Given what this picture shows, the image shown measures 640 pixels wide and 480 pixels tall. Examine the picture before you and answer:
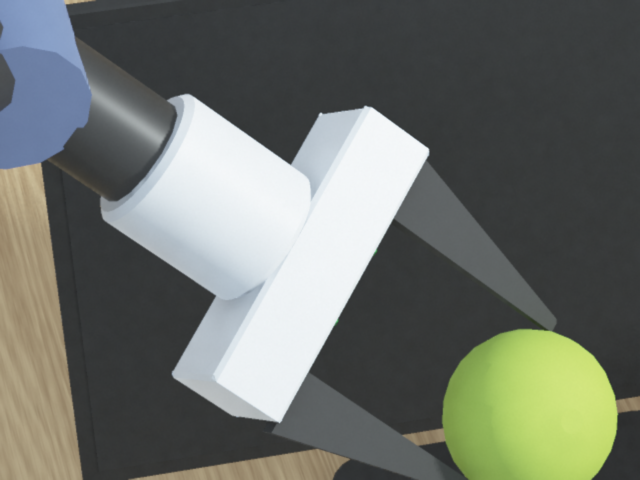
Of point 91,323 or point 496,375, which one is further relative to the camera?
point 91,323

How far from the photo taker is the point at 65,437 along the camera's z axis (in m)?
1.415

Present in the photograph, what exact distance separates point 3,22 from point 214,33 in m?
0.177

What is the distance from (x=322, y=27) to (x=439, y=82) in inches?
2.76

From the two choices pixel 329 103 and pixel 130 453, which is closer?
pixel 329 103

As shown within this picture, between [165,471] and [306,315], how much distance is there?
1.060ft

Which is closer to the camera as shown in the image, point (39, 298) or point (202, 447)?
point (202, 447)

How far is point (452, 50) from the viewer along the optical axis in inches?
41.87

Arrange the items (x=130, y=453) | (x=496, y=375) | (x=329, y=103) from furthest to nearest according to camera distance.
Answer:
(x=130, y=453) > (x=329, y=103) > (x=496, y=375)

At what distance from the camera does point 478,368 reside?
0.975 metres

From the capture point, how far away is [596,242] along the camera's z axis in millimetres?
1172

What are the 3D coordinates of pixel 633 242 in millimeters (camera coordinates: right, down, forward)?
(161, 1, 1178)

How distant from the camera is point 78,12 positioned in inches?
39.61

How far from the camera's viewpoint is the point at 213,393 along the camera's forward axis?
0.939 m

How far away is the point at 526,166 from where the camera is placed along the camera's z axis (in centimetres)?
112.5

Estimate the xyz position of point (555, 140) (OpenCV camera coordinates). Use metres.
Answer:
(0.115, -0.049, 1.117)

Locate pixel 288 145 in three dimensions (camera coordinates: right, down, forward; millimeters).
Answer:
(-15, -45, 1084)

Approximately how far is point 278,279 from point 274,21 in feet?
0.512

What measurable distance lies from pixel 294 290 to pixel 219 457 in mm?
320

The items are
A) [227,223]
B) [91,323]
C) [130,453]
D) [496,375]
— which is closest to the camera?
[227,223]

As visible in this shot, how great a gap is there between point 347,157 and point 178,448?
1.069ft

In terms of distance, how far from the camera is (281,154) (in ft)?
3.566

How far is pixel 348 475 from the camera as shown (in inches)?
54.23
